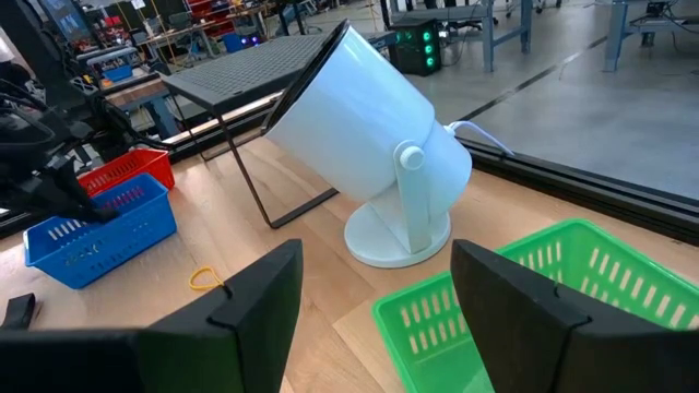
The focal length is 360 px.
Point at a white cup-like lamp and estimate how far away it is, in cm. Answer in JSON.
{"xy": [353, 123], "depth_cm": 23.6}
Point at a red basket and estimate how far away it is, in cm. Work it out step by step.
Location: (154, 167)
Edges: (84, 175), (171, 168)
Apparent span = √((171 − 84)² + (175 − 168)²) = 87 px
Physical span ≈ 14.0 cm
Depth = focal length × physical span ÷ apparent span = 360 × 14.0 ÷ 87 = 57.9 cm
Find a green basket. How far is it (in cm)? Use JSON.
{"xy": [571, 251], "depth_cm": 23.6}
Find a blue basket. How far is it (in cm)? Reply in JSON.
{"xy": [76, 250], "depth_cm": 37.9}
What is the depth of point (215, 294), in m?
0.07
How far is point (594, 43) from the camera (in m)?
2.93
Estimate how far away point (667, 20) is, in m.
2.46
